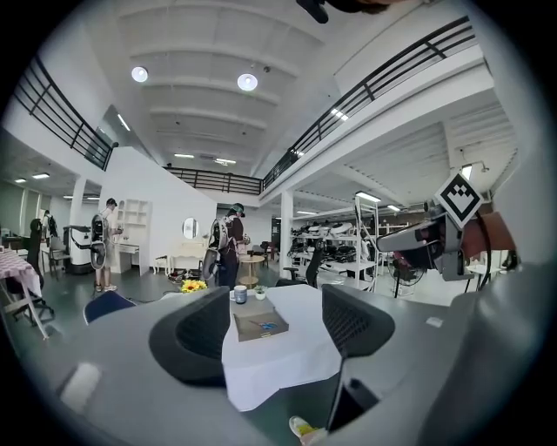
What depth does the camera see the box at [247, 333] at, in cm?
Approx. 44.2 cm
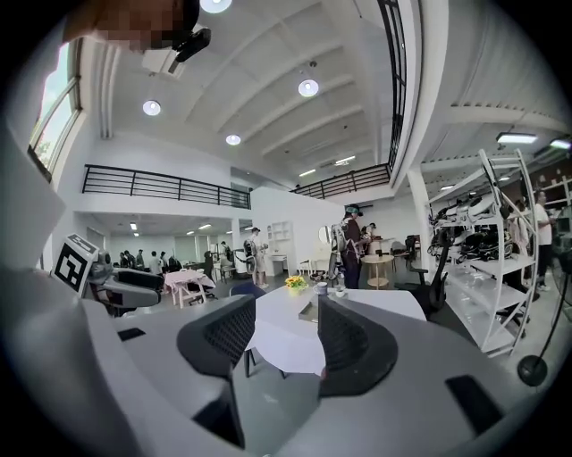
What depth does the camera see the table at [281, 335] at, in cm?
Approx. 60.2 cm
